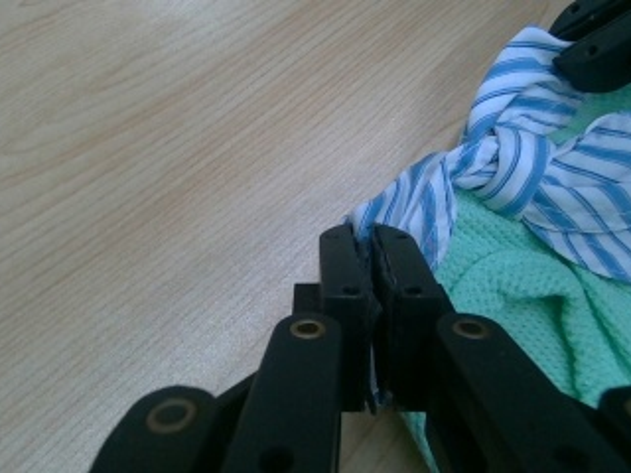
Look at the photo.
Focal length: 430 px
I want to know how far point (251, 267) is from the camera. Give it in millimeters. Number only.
131
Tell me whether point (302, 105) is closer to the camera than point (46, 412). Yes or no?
No.
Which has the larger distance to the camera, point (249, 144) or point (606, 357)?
point (249, 144)
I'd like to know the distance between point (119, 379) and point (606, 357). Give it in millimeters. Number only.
125
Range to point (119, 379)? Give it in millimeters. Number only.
117
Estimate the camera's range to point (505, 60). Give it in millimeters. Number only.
130
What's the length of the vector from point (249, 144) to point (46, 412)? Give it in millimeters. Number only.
98
